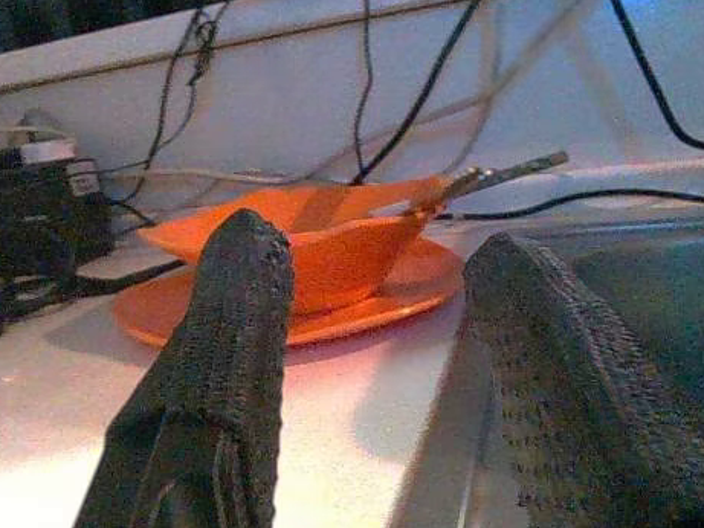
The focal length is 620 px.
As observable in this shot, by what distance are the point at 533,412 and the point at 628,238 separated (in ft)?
1.38

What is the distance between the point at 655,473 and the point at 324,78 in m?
0.56

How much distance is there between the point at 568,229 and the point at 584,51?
0.15 metres

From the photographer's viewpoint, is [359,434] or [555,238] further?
[555,238]

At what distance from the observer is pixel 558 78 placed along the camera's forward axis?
0.52 metres

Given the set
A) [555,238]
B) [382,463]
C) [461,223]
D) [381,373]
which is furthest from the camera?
[461,223]

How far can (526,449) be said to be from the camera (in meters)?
0.08

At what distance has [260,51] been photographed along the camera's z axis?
23.20 inches

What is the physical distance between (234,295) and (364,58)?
0.52m

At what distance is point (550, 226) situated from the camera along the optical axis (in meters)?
0.50

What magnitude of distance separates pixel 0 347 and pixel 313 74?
1.154 ft

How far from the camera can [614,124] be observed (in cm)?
51.9

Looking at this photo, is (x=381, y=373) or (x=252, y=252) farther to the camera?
(x=381, y=373)

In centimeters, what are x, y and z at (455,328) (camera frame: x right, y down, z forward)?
(5.6, 3.5, 33.5)

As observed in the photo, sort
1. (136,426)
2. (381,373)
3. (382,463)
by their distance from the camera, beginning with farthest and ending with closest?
(381,373), (382,463), (136,426)

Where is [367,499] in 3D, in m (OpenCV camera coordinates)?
(0.005, 0.077, 0.206)

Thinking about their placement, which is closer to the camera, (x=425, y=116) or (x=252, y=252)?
(x=252, y=252)

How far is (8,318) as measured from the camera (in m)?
0.46

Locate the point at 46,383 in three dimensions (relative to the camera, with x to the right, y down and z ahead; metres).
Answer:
(-0.171, 0.067, 0.342)

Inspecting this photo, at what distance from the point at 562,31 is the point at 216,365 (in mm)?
512

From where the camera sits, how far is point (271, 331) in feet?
0.26

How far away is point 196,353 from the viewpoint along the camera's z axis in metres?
0.07

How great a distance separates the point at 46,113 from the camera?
0.71 metres
